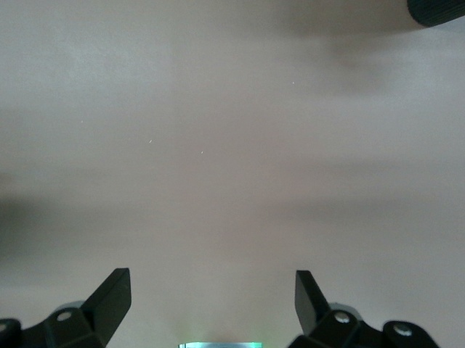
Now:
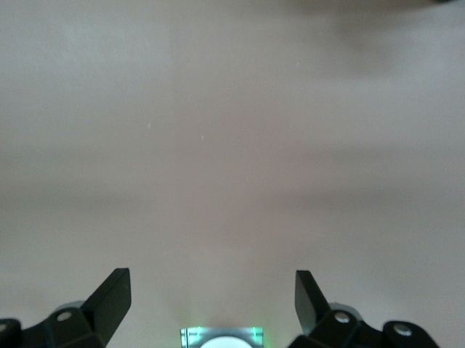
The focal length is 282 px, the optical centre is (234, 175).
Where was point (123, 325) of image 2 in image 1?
[121, 340]
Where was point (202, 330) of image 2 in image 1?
[200, 345]
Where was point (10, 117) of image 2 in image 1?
[16, 133]
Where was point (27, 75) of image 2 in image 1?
[34, 92]
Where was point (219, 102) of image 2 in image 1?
[218, 118]
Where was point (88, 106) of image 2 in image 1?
[91, 123]
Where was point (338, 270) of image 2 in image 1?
[336, 283]
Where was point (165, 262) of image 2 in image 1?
[164, 275]
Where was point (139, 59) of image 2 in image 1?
[142, 77]
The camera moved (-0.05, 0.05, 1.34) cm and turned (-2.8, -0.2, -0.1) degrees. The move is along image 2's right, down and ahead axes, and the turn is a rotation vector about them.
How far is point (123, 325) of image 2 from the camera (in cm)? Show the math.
Match in image 1: (121, 340)
Lens distortion: small
Corrected for the turn = (121, 340) rotated by (2.8, 0.2, 0.1) degrees = (125, 322)
Disparity in y = 322 - 325 = -3 px, too small to triangulate
Depth by eye ≈ 65.3 cm
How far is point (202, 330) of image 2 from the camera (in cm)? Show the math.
Match in image 1: (200, 345)
Lens distortion: small
Corrected for the turn = (200, 345) rotated by (2.8, 0.2, 0.1) degrees = (202, 327)
Disparity in y = 327 - 330 = -3 px, too small to triangulate
Depth by eye ≈ 65.9 cm
